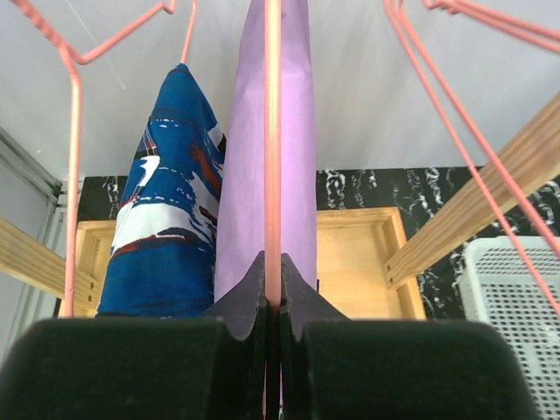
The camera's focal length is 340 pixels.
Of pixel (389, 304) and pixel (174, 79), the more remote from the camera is pixel (389, 304).
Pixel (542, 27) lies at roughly eighteen inches from the camera.
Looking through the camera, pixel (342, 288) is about twenty-four inches away.
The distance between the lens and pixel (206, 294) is eleven inches.
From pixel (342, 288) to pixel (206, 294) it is fourteen inches.
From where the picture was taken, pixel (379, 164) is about twenty-eight inches away.
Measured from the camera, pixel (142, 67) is eighteen inches away.
